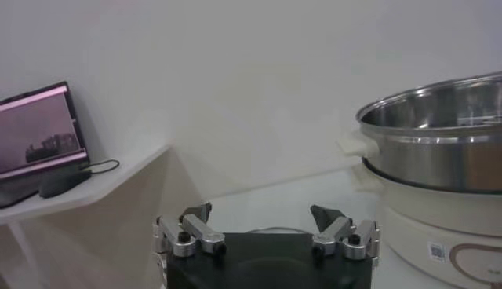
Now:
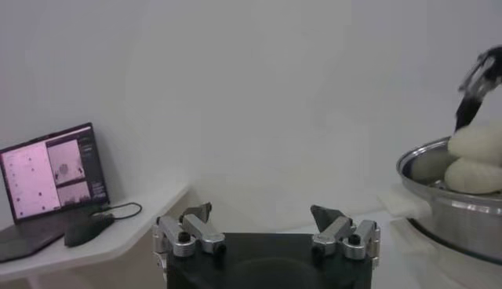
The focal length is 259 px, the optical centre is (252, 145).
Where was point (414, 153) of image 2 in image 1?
[375, 105]
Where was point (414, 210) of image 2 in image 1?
[365, 149]
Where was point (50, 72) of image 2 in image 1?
[17, 27]
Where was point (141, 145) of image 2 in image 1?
[119, 105]
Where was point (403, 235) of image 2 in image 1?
[358, 177]
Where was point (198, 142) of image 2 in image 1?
[175, 102]
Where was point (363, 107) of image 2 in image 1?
[337, 67]
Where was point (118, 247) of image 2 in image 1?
[93, 194]
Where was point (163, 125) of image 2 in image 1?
[140, 84]
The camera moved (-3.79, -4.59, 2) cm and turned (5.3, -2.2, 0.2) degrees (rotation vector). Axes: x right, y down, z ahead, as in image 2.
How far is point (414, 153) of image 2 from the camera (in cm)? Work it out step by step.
Match in image 1: (375, 105)
Lens distortion: small
With the camera's turn undone = (375, 105) rotated by (-5.3, 2.2, -0.2) degrees = (386, 128)
Parallax in x = 386 - 414 = -28 px
Pixels from centre = 386 - 252 = 134 px
Depth = (focal length · move right - pixels from centre · move ahead) / parallax = (259 · (-3.79) - 134 · 2) / (-28) = (-981.61 - 268) / (-28) = -1249.61 / (-28) = 44.6 cm
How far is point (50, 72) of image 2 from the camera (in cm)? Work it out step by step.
Match in image 1: (17, 27)
Lens distortion: small
With the camera's turn undone = (17, 27) rotated by (-5.3, 2.2, -0.2) degrees = (42, 59)
Parallax in y = 59 - 72 = -13 px
Pixels from centre = 59 - 145 = -86 px
Depth = (focal length · move down - pixels from centre · move ahead) / parallax = (259 · (-4.59) - (-86) · 2) / (-13) = (-1188.81 - (-172)) / (-13) = -1016.81 / (-13) = 78.2 cm
